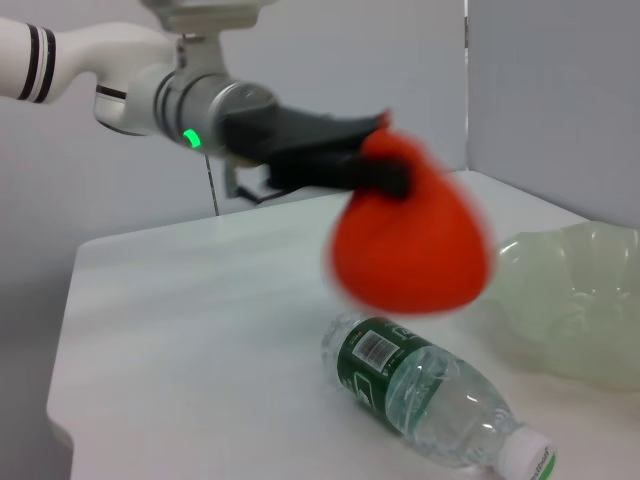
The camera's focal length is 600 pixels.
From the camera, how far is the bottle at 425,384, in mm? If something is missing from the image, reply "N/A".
The distance from the camera to the bottle at 425,384 is 376 mm.

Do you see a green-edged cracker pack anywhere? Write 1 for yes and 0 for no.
0

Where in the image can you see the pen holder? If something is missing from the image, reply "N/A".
N/A

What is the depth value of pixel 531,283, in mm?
The estimated depth of pixel 531,283 from the camera is 551 mm.

